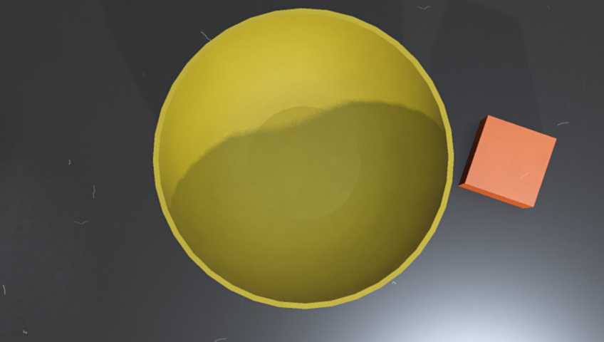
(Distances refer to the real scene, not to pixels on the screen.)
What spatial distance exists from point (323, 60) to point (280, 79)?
29mm

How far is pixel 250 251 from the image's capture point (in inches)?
37.10

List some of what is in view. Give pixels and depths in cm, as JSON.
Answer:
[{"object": "bowl", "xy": [303, 158], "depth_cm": 96.0}]

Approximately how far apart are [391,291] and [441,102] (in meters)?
0.127

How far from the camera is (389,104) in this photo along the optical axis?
0.946m

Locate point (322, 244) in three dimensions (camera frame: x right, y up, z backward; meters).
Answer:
(0.012, -0.044, -0.952)

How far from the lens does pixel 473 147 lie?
0.950m

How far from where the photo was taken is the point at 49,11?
96.8 centimetres

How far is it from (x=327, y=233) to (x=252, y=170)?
0.191ft

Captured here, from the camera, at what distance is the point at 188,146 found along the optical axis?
937 millimetres

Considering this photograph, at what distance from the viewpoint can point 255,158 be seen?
0.960m

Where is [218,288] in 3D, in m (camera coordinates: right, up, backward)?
(-0.050, -0.070, -0.961)

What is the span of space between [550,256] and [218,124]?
21.3cm

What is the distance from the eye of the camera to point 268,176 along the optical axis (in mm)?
960

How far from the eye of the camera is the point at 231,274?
0.916m
